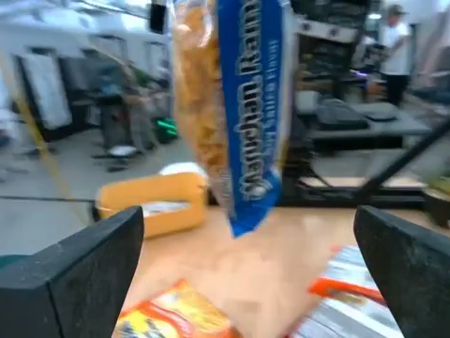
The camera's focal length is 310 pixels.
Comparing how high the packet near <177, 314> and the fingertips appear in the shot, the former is lower.
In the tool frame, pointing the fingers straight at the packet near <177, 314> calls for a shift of 6.4 cm to the left and 21.3 cm down.
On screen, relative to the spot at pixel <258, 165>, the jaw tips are lower.
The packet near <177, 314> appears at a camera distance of 34.2 cm.
